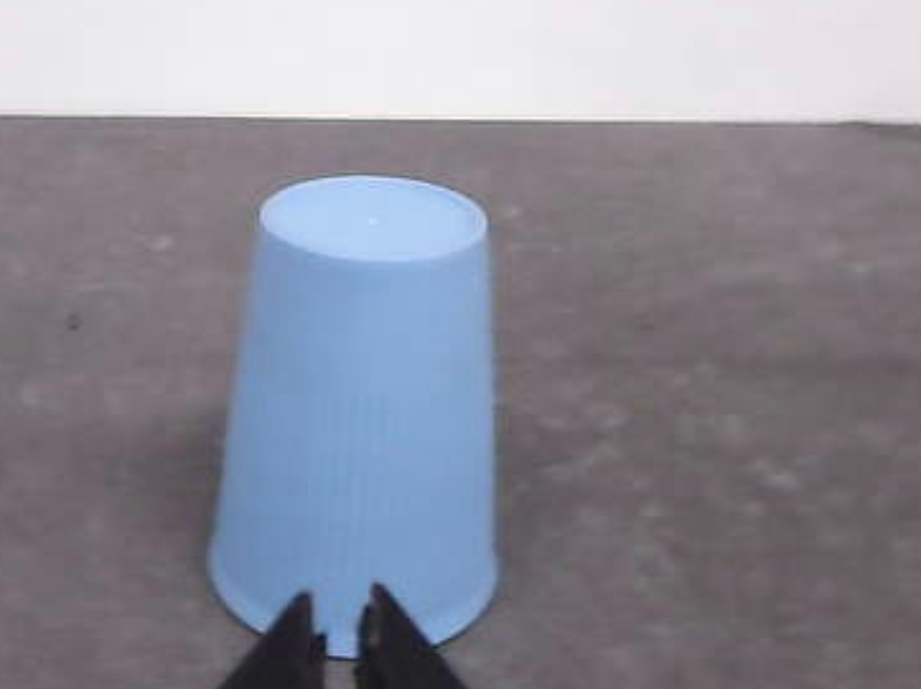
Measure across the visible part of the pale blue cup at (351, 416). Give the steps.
Real span ~ 6.9 cm
Endpoints: (230, 416), (492, 416)
Span in the image = 492 - 230 = 262 px
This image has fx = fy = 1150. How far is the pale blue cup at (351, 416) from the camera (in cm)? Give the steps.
Depth = focal length * real span / span in the image = 1150 * 6.9 / 262 = 30.3 cm
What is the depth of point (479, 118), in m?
0.734
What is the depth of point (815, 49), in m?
0.723
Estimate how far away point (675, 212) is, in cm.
60.1
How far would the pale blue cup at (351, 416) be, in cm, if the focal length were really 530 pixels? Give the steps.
Depth = focal length * real span / span in the image = 530 * 6.9 / 262 = 14.0 cm
